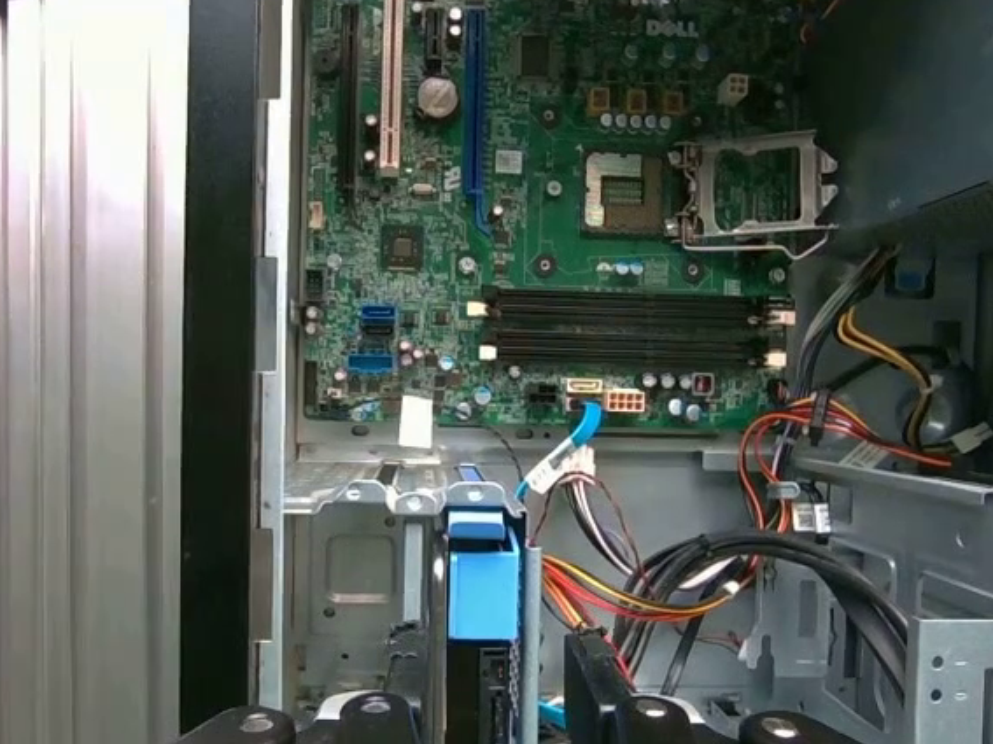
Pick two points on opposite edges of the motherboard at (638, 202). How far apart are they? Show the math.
True size: about 24.7 cm
Edge pixels: (306, 193), (823, 208)
Size in the image = sqrt((823 - 306)^2 + (208 - 193)^2) = 517 px
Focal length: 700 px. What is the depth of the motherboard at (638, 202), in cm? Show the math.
Depth = focal length * true size / size in the image = 700 * 24.7 / 517 = 33.4 cm
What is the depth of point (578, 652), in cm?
13.9
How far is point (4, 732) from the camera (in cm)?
35.8
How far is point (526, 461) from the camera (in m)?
0.359
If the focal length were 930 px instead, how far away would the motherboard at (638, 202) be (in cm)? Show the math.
Depth = focal length * true size / size in the image = 930 * 24.7 / 517 = 44.4 cm
